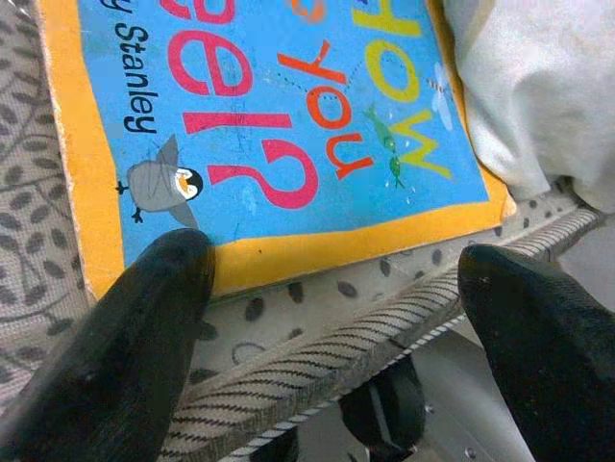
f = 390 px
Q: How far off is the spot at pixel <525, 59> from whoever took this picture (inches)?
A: 5.8
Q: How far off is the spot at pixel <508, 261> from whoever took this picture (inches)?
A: 3.3
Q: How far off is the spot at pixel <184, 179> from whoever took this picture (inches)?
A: 4.1
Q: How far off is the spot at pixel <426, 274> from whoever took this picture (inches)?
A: 5.6
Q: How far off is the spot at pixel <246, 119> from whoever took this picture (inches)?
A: 4.6
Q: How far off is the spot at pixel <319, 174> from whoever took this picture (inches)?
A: 4.9
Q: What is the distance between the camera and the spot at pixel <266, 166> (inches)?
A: 4.6
